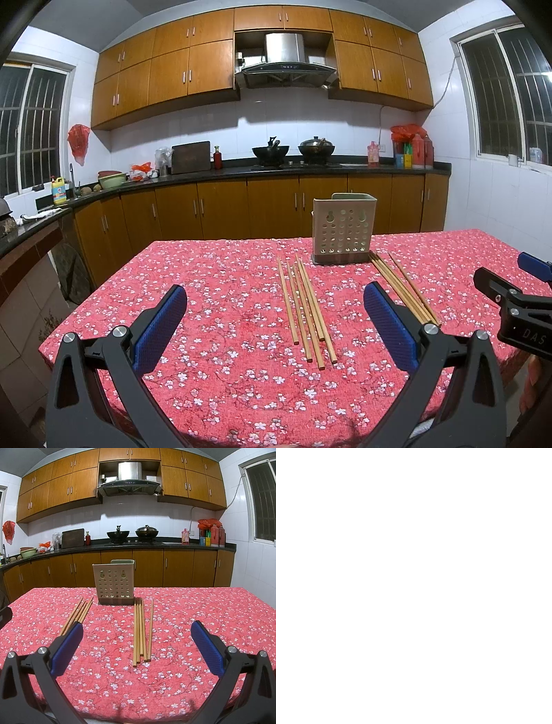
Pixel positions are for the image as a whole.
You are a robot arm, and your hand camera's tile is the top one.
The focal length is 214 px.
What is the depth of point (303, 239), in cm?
59.4
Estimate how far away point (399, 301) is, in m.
0.304
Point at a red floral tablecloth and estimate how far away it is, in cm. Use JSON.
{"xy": [224, 293], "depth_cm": 35.9}
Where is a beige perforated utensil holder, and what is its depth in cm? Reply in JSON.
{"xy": [343, 229], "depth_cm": 42.5}
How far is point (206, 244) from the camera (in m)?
0.582
